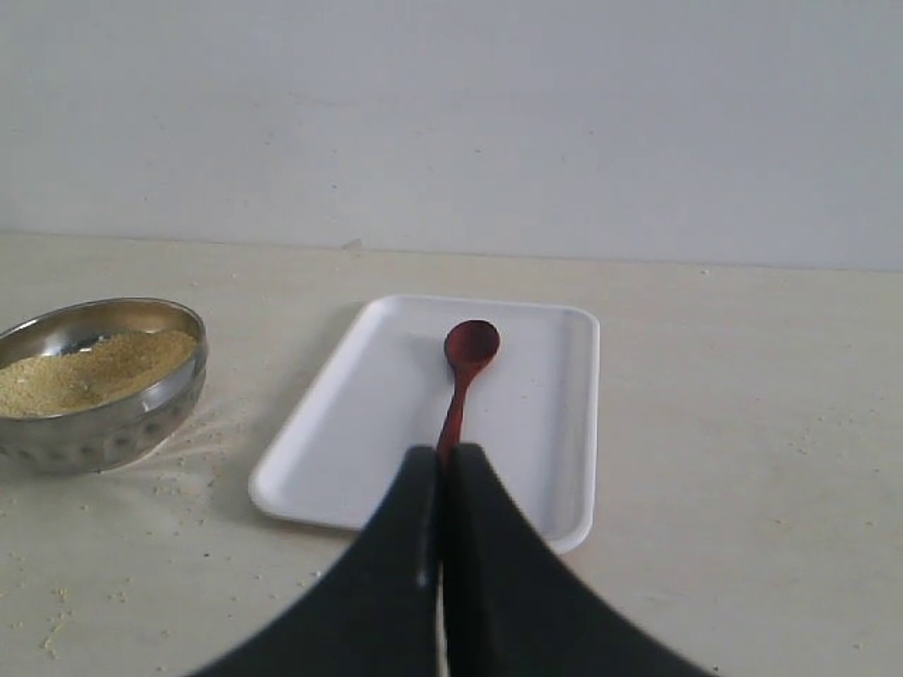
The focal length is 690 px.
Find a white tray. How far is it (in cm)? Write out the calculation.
Position in the image: (377, 401)
Opposite edges: (302, 400), (596, 433)
Apparent span = sqrt((596 - 302)**2 + (433 - 400)**2) = 296 px
Physical span ~ 19.7 cm
Distance from the camera = focal length * physical span / apparent span = 690 * 19.7 / 296 = 45.9 cm
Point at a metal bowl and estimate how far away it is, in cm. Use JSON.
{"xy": [102, 437], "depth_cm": 38.8}
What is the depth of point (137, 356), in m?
0.476
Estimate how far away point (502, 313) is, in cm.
59.1
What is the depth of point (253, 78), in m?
0.646
